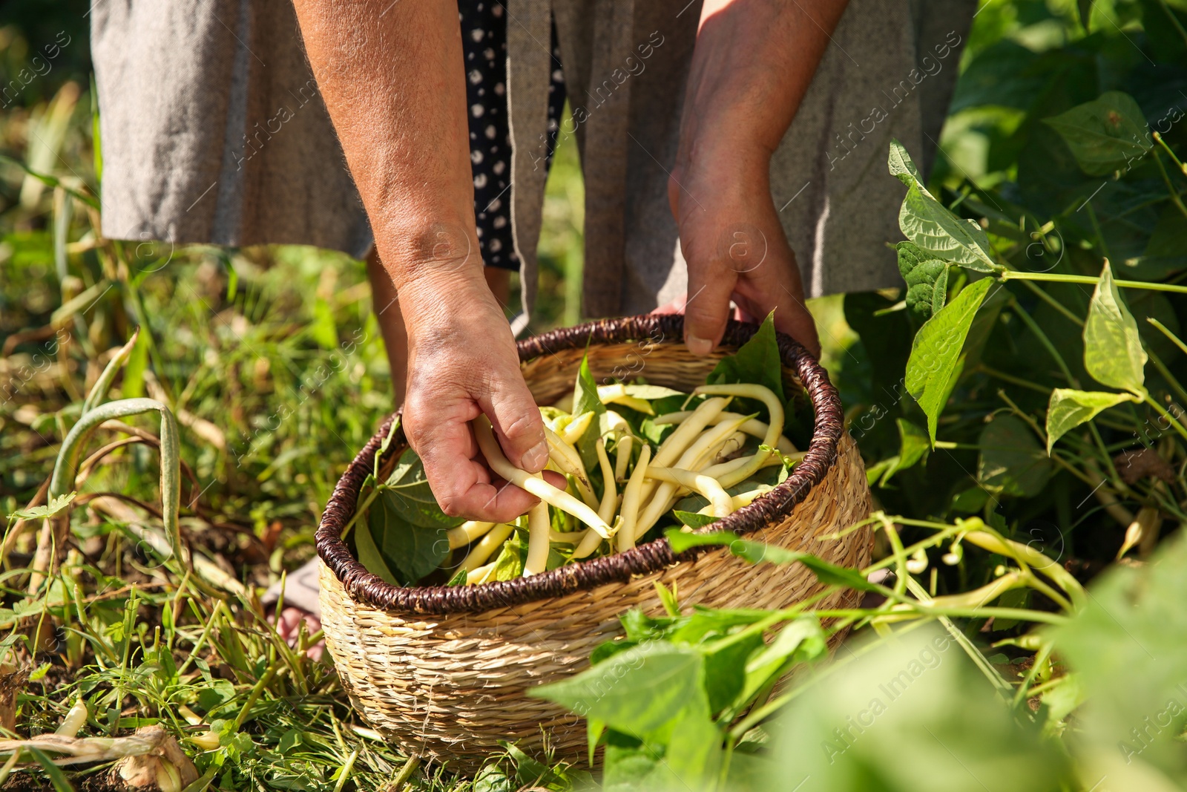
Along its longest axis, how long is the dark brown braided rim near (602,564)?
0.36 m.
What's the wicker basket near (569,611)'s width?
0.37 m.
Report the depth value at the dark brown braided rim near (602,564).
0.78 m.
